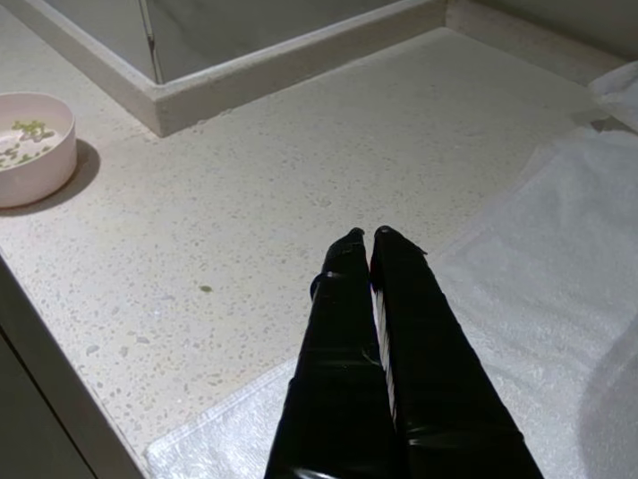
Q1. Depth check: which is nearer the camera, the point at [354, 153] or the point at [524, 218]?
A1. point at [524, 218]

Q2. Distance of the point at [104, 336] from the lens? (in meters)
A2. 0.385

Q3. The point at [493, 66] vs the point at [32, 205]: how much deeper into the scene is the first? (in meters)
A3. 0.175

